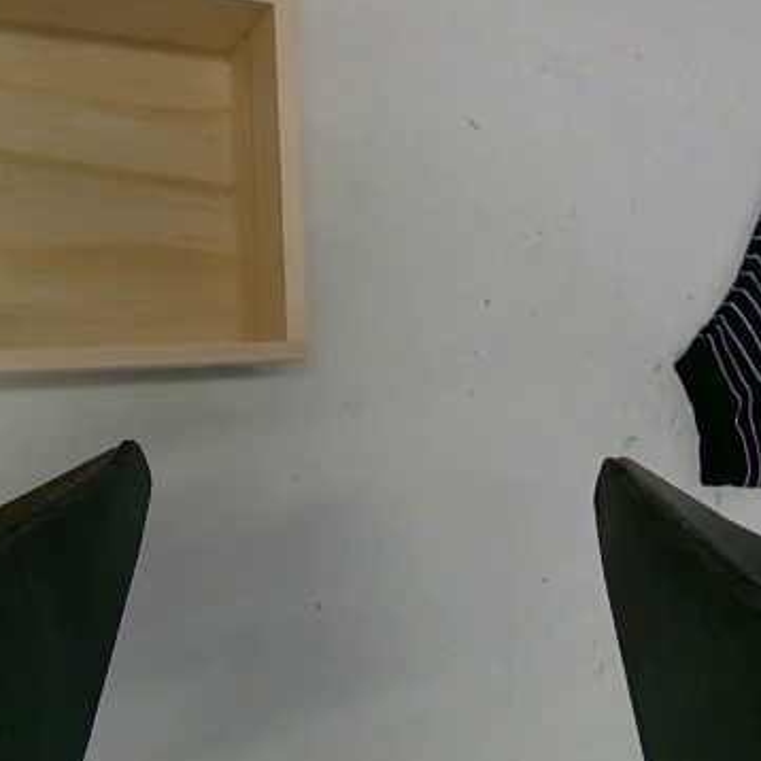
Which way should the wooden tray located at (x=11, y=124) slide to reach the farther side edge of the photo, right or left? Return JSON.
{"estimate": "right"}

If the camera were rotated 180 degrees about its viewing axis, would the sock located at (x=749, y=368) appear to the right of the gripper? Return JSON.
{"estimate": "no"}

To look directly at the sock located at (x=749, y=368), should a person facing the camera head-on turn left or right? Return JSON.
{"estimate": "left"}

